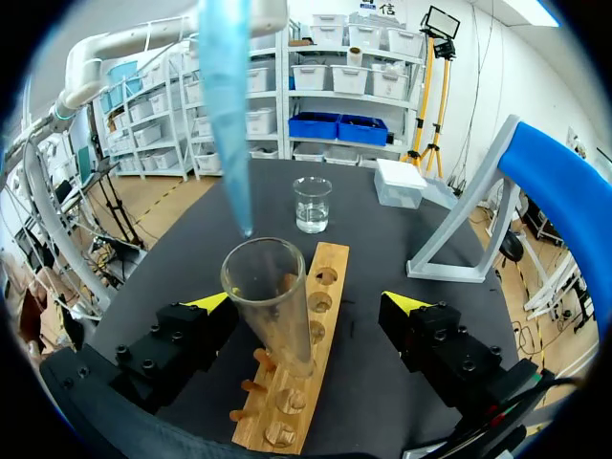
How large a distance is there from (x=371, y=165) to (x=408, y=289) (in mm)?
1785

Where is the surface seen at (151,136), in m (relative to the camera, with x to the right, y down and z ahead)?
(-2.359, -1.294, 2.104)

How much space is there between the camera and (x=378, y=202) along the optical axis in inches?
17.69

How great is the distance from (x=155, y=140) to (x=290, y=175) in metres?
3.055

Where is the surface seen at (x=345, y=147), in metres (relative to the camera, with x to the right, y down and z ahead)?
(0.364, -0.770, 1.943)

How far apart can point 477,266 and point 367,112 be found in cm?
207.9

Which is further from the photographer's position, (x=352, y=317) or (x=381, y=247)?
(x=381, y=247)

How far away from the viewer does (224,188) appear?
19.41 inches

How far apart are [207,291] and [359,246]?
255 millimetres

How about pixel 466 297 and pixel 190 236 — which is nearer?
pixel 466 297

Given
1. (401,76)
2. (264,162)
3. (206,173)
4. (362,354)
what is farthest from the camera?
(206,173)

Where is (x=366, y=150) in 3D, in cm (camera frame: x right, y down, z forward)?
(60.4, -77.4, 200.1)

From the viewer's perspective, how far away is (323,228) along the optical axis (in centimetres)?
36.4

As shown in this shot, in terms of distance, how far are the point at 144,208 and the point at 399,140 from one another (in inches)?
110.81

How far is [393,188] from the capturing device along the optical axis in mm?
409

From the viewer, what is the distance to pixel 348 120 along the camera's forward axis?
1.850 meters

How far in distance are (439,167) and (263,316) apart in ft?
6.892

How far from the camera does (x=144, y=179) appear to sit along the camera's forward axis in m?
2.407

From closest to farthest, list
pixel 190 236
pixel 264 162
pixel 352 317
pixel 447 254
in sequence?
pixel 352 317, pixel 447 254, pixel 190 236, pixel 264 162

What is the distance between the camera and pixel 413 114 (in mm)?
1662

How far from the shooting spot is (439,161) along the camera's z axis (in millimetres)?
1579

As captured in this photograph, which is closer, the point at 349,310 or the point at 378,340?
the point at 378,340

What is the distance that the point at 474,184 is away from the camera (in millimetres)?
179
